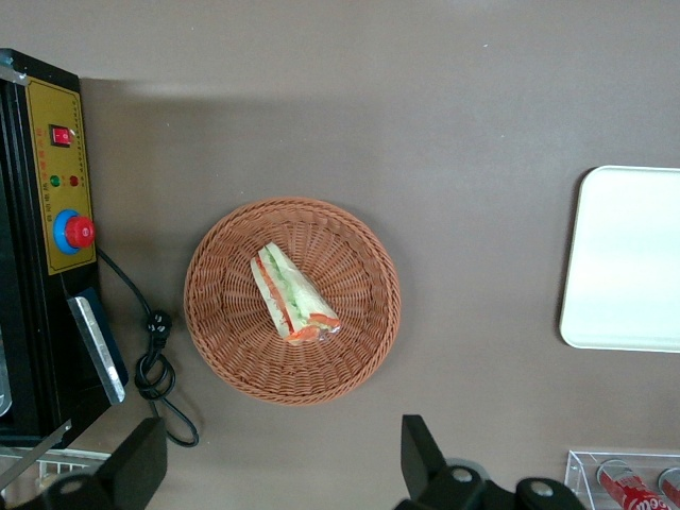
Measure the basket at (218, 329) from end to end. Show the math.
True span ≈ 29.3 cm
Endpoints: (184, 301), (400, 301)
Apparent span = 400 − 184 = 216 px
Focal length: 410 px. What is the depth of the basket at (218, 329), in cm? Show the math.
Distance = focal length × true span ÷ apparent span = 410 × 29.3 ÷ 216 = 55.6 cm
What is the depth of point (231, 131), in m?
0.573
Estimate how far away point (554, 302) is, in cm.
60.6
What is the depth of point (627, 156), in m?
0.569
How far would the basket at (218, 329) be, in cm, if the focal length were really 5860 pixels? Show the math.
Distance = focal length × true span ÷ apparent span = 5860 × 29.3 ÷ 216 = 794.9 cm
